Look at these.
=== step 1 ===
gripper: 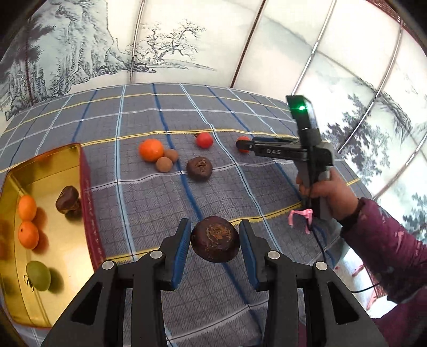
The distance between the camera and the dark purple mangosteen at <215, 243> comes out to 106 mm.
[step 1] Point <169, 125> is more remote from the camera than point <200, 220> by 120 mm.
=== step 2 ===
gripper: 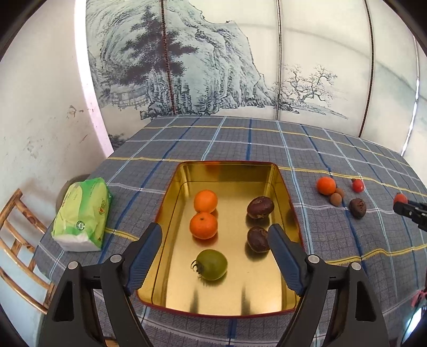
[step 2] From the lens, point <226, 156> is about 393 mm away.
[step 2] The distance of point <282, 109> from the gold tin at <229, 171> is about 563 mm.
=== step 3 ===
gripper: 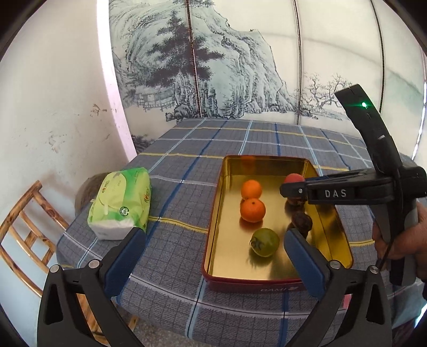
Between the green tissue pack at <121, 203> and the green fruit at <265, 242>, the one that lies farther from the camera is the green tissue pack.
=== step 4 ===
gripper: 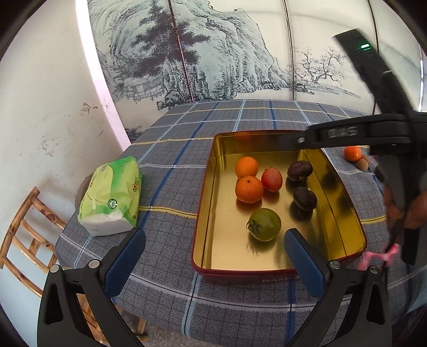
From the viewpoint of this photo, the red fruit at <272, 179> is 221 mm away.
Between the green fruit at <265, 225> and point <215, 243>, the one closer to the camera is the green fruit at <265, 225>.
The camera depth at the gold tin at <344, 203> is 154 mm.
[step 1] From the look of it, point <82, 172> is 155 mm from the camera.
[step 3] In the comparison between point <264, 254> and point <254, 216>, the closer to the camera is point <264, 254>.
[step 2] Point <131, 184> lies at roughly 330 mm from the camera.
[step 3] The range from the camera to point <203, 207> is 284 mm.
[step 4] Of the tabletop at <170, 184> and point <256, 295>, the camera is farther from the tabletop at <170, 184>.
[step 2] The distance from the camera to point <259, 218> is 235 mm.
